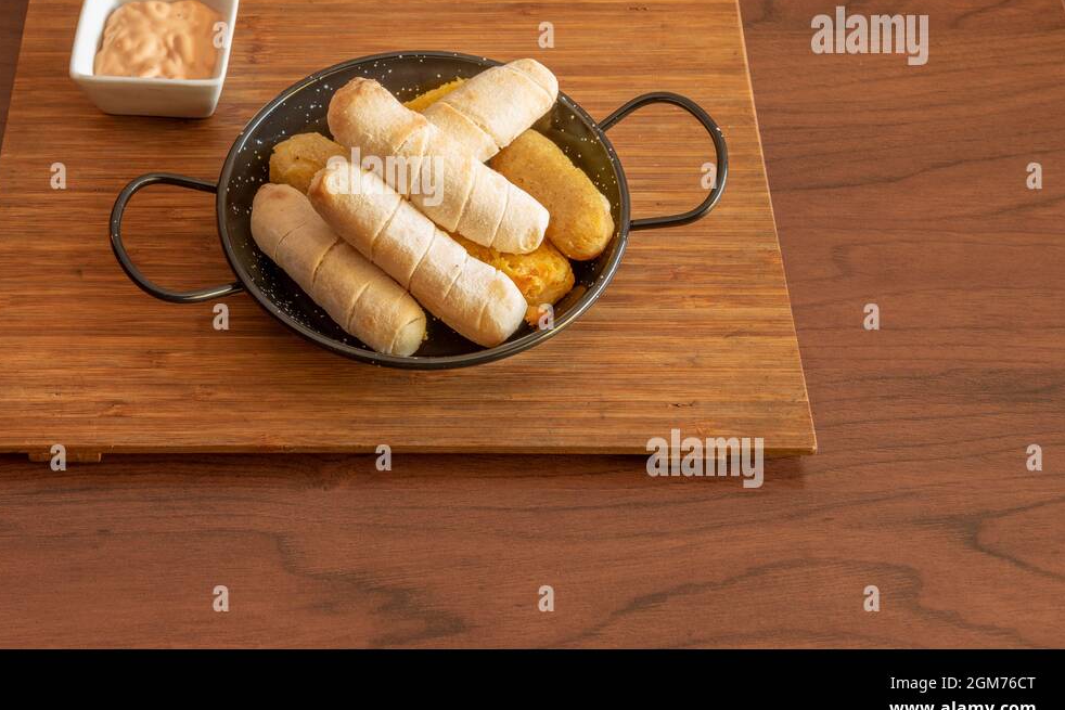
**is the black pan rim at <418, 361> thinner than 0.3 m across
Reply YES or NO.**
YES

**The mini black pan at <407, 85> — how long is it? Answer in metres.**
0.244 m

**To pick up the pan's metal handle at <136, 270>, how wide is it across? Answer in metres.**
0.051 m

